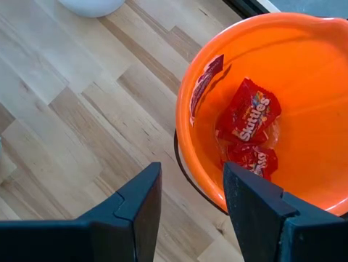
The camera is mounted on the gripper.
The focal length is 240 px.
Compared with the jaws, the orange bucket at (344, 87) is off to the right.
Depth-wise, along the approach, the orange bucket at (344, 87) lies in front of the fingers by 0.110 m.
